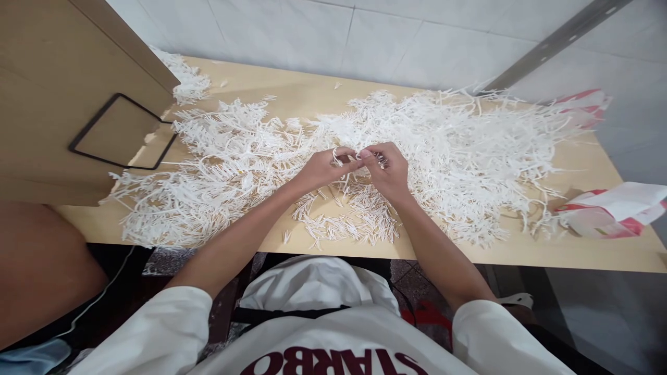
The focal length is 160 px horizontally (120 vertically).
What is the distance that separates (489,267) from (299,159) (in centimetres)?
163.1

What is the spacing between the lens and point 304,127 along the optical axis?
0.380 metres

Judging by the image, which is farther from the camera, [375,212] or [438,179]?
[438,179]

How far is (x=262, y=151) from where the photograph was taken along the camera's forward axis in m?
0.327

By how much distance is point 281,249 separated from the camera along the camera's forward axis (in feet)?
0.967

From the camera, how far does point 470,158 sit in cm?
36.1

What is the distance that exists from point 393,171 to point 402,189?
0.041 meters

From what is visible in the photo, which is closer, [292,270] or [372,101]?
[292,270]

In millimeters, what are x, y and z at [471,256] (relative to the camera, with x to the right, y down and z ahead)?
(290, 182, 330)

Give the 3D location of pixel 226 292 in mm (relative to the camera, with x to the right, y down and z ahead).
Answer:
(-270, 374, 446)

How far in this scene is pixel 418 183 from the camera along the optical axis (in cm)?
36.5

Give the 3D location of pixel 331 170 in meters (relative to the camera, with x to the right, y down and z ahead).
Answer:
(0.009, -0.036, 0.262)

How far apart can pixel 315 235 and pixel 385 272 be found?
0.976ft

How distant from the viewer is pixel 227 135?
320mm

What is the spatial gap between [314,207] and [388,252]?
0.178 meters

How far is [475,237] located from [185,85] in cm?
77.6

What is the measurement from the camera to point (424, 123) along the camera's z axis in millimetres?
407

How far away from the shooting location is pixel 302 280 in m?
0.358

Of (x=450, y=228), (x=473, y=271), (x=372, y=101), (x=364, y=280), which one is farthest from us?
(x=372, y=101)

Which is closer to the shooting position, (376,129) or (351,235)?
(351,235)

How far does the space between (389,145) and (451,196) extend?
9.06 inches

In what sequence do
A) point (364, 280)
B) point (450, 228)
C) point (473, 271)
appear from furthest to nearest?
point (364, 280) → point (450, 228) → point (473, 271)

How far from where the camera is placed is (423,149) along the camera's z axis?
0.379 meters
